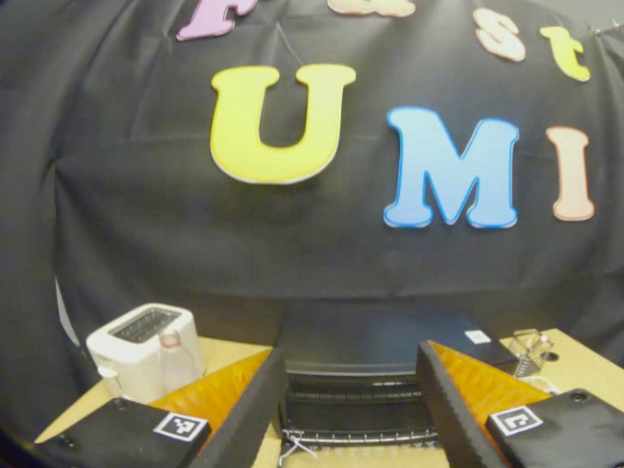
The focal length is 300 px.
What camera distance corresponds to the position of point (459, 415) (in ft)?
0.24

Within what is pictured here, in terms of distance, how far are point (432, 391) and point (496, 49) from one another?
95.3 cm

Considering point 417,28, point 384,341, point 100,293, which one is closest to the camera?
point 384,341

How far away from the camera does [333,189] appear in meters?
0.64

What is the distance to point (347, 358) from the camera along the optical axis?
1.171 feet

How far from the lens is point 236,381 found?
4.44 inches

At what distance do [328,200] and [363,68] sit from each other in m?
0.38

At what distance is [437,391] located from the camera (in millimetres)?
99

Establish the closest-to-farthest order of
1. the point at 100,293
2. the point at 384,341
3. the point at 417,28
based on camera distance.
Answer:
the point at 384,341
the point at 417,28
the point at 100,293

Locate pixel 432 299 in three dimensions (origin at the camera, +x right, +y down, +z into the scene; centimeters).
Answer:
(28.8, 18.6, 65.7)

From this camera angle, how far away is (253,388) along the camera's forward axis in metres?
0.11

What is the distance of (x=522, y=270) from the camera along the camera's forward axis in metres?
0.63

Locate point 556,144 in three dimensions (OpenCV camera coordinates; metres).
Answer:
(0.683, -0.282, 0.583)

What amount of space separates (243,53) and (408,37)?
17.40 inches

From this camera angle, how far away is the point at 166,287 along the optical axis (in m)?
0.70

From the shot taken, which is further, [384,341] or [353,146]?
[353,146]

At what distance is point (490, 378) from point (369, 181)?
58.7 centimetres

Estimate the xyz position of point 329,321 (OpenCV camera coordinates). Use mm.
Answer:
(28, 171, 489)

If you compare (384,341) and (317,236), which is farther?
(317,236)

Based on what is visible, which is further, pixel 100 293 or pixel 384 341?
pixel 100 293

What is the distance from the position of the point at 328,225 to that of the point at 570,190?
2.311 feet

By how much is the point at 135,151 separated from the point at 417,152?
708mm

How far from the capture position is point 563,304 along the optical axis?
2.082ft
